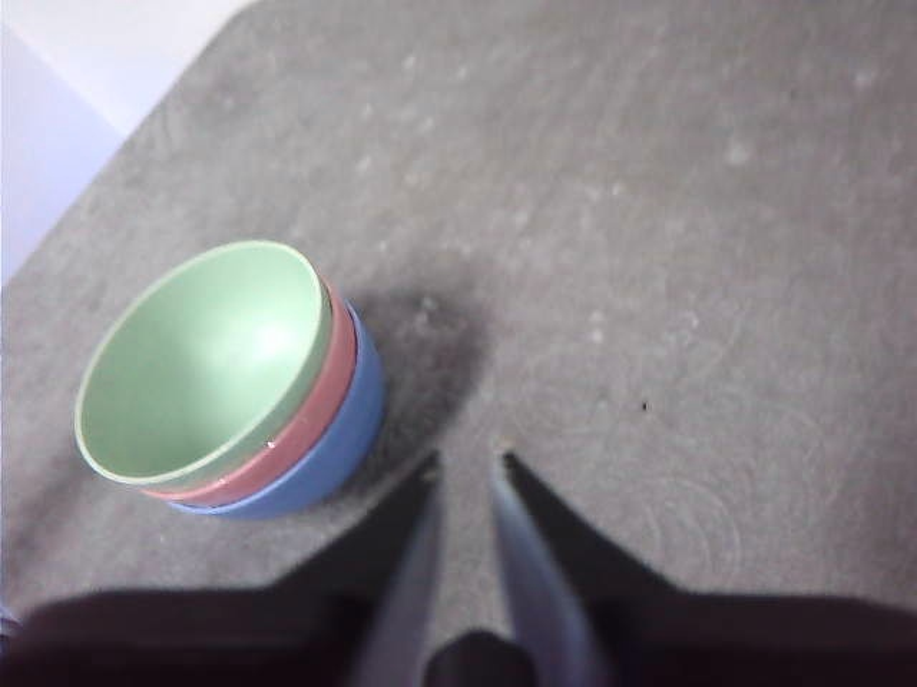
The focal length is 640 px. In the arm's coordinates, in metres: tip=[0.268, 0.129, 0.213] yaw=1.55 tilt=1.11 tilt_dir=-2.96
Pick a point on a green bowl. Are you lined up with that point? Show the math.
Green bowl: at (211, 361)
Spot straight below the gripper: (637, 683)
Error right in the image ≈ -0.227 m
Error up in the image ≈ 0.188 m
Image right, in the arm's axes = (cos(yaw), sin(yaw)) = (cos(1.55), sin(1.55)) = (0.021, 1.000)
Image up, in the arm's axes = (-sin(yaw), cos(yaw)) = (-1.000, 0.021)
Move = error right · image right + error up · image up = -0.227 · (0.021, 1.000) + 0.188 · (-1.000, 0.021) = (-0.193, -0.223) m
Goal = tip + move = (0.268, 0.129) + (-0.193, -0.223) = (0.075, -0.094) m
Length of the move = √((-0.193)² + (-0.223)²) = 0.295 m
Lined up (within 0.02 m)? 0.295 ≥ 0.02, so no
